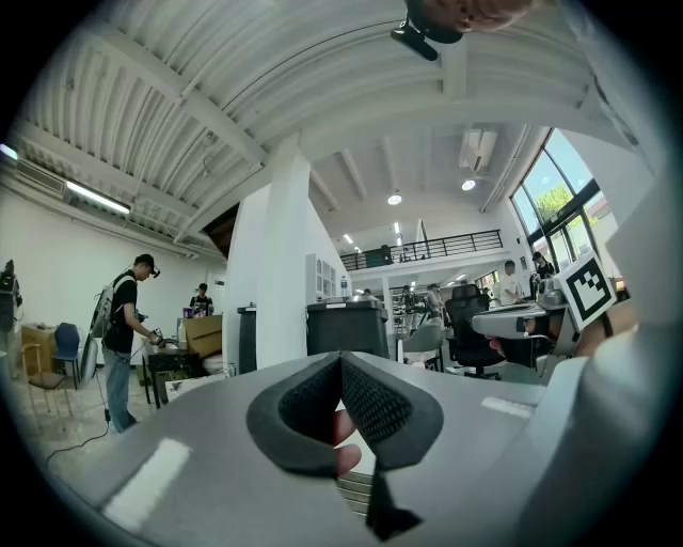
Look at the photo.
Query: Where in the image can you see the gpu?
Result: Gpu not visible.
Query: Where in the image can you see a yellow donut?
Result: Not in view.
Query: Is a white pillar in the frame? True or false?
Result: True.
